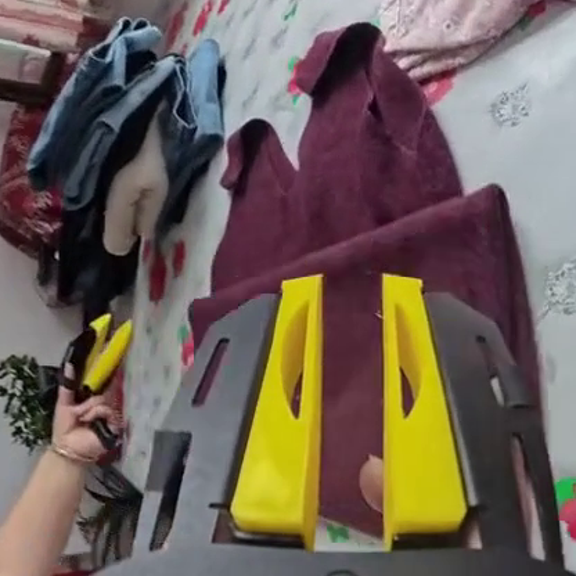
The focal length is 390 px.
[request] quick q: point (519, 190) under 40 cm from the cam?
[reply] yep
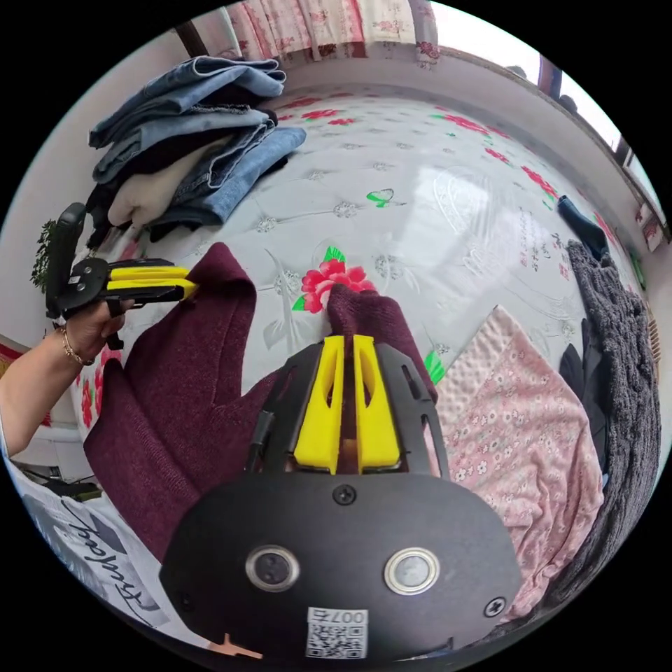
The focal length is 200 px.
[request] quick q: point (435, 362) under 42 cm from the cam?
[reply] yep
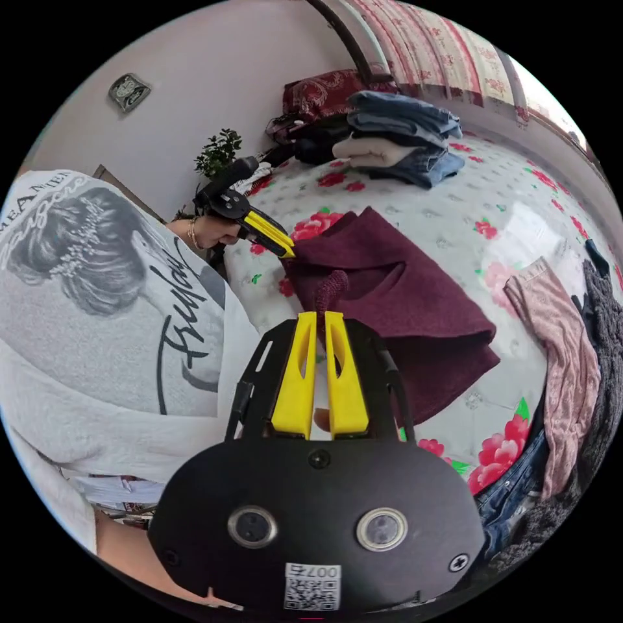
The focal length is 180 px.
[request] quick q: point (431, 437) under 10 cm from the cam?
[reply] nope
